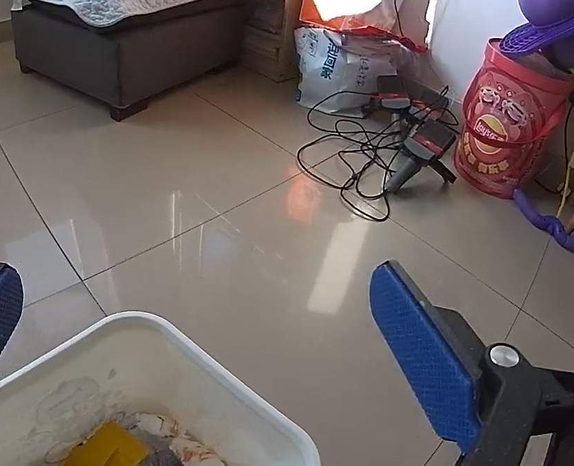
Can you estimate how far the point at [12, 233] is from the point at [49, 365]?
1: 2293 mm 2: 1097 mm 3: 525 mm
3
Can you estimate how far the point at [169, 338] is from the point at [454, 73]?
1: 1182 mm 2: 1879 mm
1
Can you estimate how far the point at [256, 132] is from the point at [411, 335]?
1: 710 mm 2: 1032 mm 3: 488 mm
2
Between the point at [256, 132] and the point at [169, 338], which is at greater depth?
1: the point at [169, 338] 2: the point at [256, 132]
2
